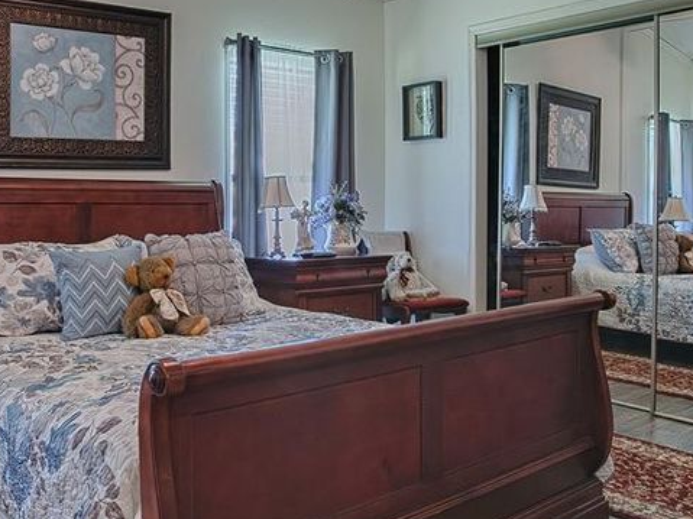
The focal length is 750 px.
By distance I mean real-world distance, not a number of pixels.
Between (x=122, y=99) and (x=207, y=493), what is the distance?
3.05 metres

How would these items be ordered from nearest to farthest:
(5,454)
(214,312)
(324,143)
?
(5,454)
(214,312)
(324,143)

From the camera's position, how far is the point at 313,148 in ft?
17.3

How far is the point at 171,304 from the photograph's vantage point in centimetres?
325

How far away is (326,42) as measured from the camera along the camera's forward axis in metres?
5.32

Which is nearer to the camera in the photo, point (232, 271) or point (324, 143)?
point (232, 271)

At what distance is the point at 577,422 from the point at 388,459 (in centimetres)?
103

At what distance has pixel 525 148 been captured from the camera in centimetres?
505

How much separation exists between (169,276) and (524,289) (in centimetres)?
271

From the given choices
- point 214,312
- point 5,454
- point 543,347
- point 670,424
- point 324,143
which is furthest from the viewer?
point 324,143

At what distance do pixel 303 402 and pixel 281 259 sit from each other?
2.73m

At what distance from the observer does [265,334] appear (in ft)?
10.6

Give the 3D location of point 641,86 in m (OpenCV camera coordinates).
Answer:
(1.67, -1.00, 4.39)

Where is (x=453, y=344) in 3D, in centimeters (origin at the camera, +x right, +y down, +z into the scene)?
(32, 26, 240)

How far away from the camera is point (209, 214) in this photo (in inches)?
180

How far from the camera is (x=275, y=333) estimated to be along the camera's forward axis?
3262mm

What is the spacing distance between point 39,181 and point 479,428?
2.69 meters

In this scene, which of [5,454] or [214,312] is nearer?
[5,454]

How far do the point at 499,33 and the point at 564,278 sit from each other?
165 centimetres

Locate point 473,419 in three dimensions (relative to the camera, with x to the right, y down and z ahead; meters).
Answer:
(0.40, 0.51, 2.50)

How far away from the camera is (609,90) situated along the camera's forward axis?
4.55 m

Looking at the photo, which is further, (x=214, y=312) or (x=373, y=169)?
(x=373, y=169)

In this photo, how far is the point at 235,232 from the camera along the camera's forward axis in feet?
15.7
